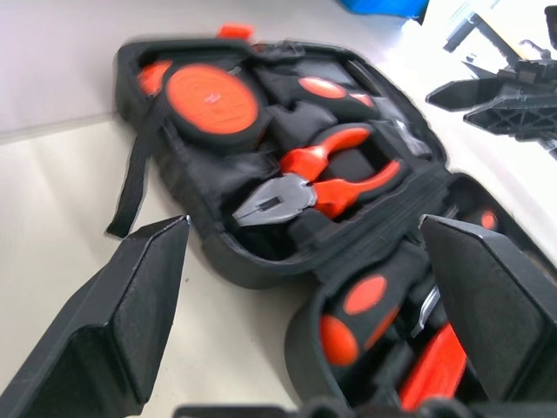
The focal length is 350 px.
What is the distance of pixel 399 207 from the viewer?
0.643 feet

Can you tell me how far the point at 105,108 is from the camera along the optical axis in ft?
0.570

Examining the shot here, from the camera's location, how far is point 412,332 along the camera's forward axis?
166 millimetres

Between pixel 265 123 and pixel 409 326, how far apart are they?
12.4 cm

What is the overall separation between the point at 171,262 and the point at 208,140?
0.260 ft

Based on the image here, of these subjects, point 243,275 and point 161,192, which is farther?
point 161,192

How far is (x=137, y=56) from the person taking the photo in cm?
15.8

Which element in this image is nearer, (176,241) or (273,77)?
(176,241)

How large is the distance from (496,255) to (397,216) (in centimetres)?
12.1

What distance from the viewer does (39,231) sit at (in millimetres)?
123

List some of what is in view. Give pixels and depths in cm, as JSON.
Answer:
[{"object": "tape measure", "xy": [211, 97], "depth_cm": 16.9}]

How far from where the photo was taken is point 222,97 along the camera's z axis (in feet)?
0.565

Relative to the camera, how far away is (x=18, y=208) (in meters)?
0.123

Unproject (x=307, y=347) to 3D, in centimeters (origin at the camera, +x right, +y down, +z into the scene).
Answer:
(1.1, 5.0, 12.6)

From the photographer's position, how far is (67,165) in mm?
144

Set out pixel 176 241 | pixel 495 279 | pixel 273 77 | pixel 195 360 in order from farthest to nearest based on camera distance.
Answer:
pixel 273 77 → pixel 195 360 → pixel 176 241 → pixel 495 279

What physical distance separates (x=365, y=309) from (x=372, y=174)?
0.105 meters

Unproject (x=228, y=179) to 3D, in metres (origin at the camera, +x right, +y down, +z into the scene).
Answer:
(-0.022, -0.013, 0.152)
